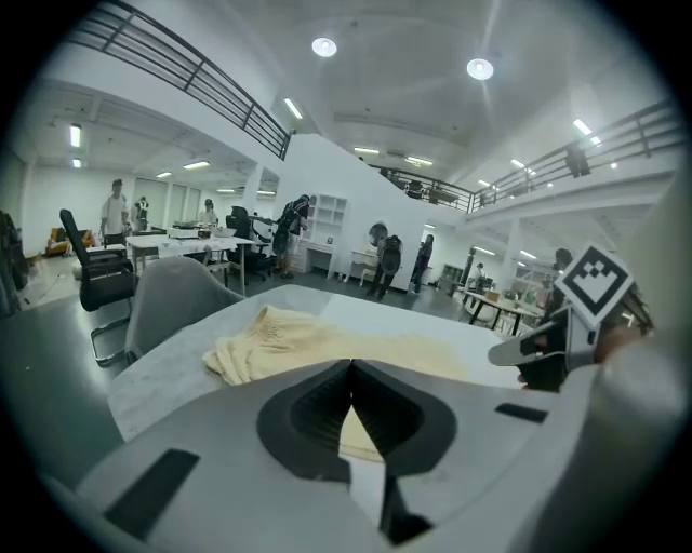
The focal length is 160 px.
Need depth of the spot at pixel (345, 179) from the camera.
Answer: 364cm.
Is the spot at pixel (322, 171) in excess of 900cm from the lens?
Answer: No.
How far back from the lens is the pants at (281, 335)?
Answer: 27cm.
Work out how far the pants at (281, 335) is from the spot at pixel (462, 184).
Answer: 889cm.
